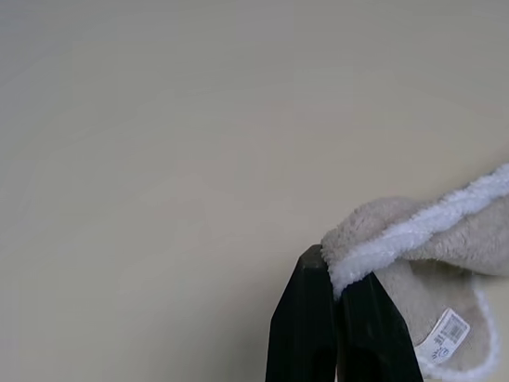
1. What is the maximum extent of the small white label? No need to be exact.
0.03 metres.
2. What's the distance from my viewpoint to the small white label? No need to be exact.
0.22 metres.
